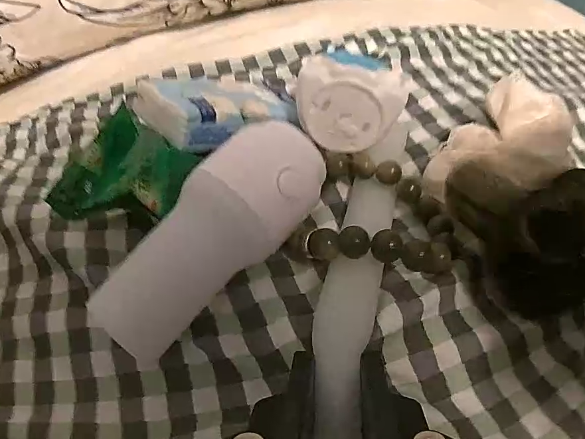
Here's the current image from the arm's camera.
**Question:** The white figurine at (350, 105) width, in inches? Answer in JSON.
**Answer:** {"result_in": 2.0}

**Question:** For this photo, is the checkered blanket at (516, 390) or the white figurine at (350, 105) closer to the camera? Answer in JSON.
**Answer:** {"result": "checkered blanket"}

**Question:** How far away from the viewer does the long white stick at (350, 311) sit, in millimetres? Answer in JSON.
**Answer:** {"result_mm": 144}

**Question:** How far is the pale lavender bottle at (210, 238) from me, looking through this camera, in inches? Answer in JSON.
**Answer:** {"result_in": 5.1}

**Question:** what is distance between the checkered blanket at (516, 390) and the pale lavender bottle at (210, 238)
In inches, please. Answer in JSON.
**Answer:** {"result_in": 4.8}

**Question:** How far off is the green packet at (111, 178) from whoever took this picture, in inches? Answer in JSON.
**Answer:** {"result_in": 5.8}

